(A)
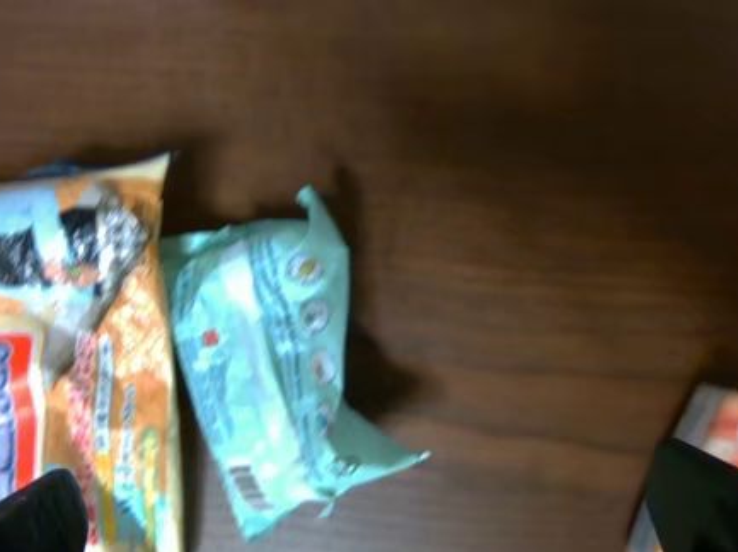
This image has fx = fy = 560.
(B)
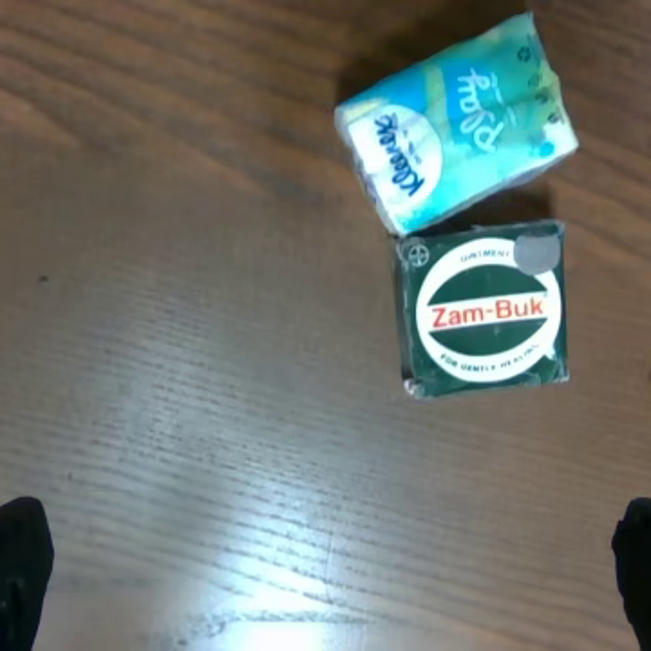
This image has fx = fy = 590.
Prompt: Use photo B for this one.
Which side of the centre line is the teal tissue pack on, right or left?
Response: right

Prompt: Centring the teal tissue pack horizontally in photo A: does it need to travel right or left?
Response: right

